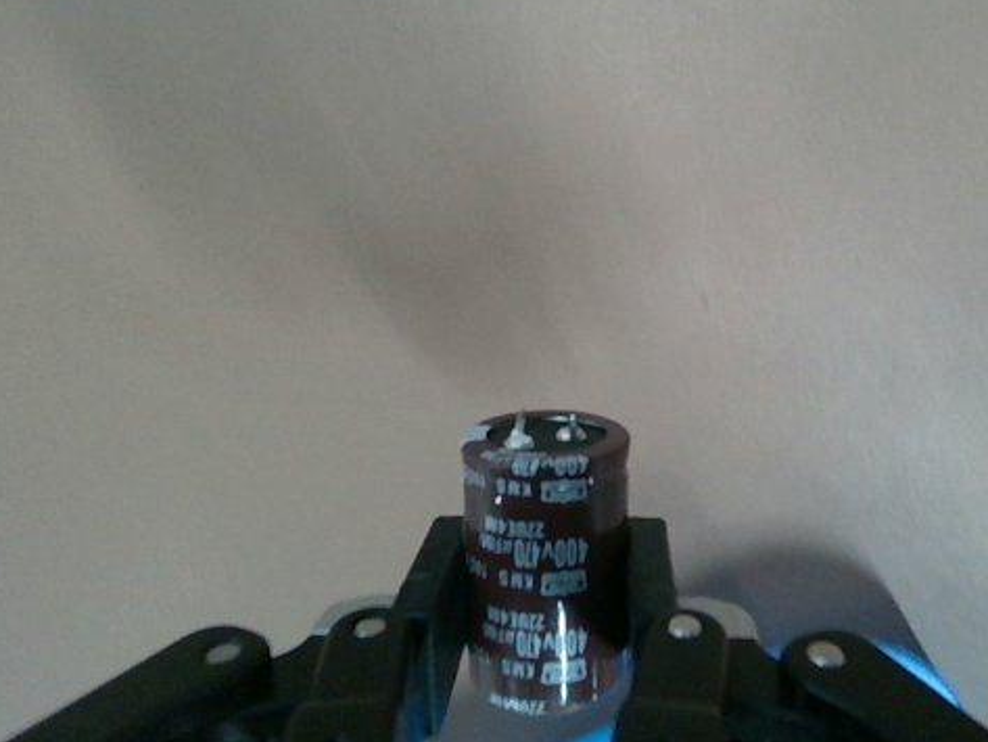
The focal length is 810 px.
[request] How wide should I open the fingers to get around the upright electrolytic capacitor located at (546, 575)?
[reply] About 3 centimetres
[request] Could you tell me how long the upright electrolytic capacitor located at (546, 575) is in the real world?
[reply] About 5 centimetres
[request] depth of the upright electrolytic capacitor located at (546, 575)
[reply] About 13 centimetres
